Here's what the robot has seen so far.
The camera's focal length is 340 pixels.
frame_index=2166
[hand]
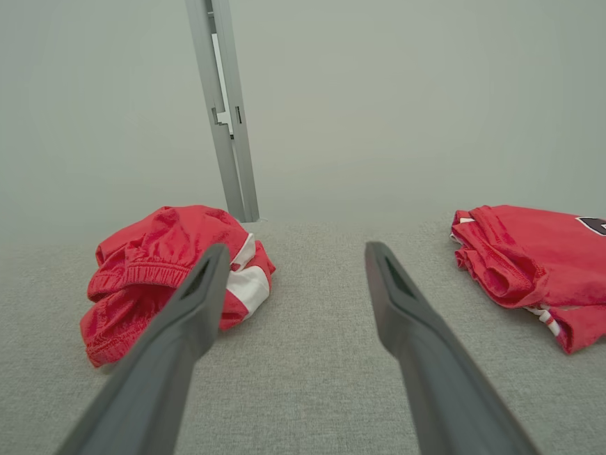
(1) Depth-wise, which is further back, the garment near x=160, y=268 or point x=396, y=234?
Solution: Point x=396, y=234.
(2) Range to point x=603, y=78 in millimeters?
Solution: 680 mm.
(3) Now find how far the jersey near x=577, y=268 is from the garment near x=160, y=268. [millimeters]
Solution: 355 mm.
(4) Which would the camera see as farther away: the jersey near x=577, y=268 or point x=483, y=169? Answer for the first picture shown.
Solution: Point x=483, y=169.
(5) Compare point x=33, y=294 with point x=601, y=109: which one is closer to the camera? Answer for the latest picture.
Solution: Point x=33, y=294.
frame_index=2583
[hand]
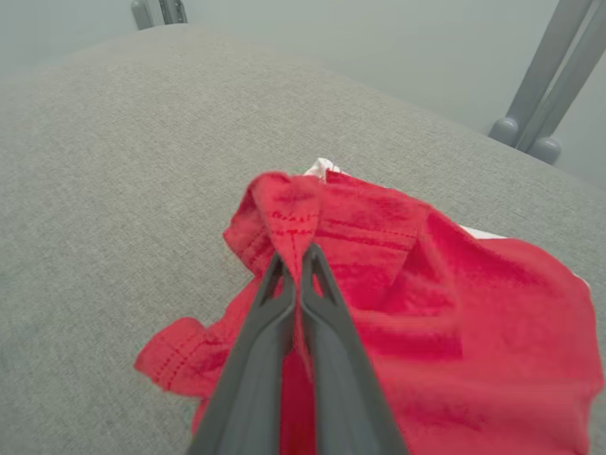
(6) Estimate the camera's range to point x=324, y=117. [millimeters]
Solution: 330 mm.
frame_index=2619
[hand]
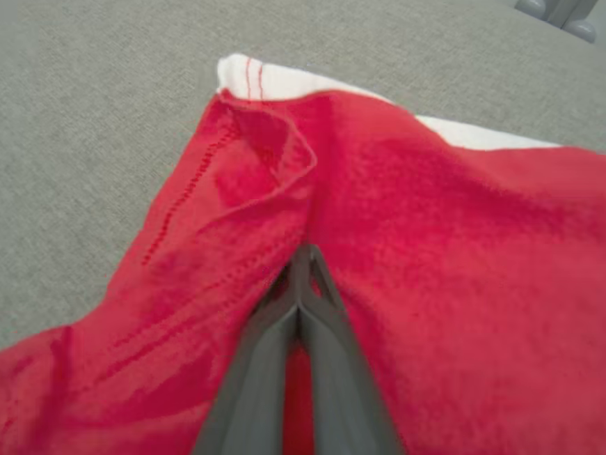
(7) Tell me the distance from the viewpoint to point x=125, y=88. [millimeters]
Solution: 179 mm.
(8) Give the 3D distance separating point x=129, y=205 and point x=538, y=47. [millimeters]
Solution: 245 mm.
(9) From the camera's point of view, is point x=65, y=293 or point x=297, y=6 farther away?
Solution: Point x=297, y=6.
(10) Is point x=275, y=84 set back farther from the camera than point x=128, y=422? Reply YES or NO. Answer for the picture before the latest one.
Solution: YES.
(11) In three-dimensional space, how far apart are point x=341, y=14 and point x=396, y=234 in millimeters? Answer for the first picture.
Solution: 458 mm.
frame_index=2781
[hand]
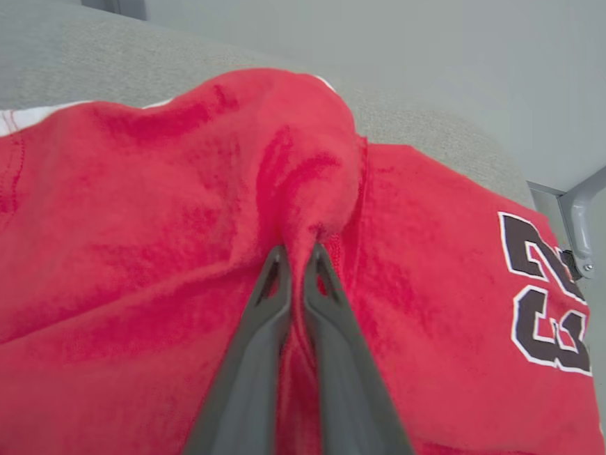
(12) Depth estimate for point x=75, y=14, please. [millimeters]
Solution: 259 mm.
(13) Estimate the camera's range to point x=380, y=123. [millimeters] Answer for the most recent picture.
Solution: 298 mm.
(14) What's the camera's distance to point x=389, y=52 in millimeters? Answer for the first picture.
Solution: 665 mm.
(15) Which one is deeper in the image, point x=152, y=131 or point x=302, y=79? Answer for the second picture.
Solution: Point x=302, y=79.
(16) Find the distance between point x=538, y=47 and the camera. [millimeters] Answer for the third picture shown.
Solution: 206 mm.
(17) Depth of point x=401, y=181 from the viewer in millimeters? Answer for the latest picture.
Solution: 231 mm.
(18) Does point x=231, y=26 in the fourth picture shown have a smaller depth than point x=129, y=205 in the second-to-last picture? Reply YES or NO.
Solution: NO.
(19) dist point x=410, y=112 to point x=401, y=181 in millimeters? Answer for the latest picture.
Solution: 126 mm.
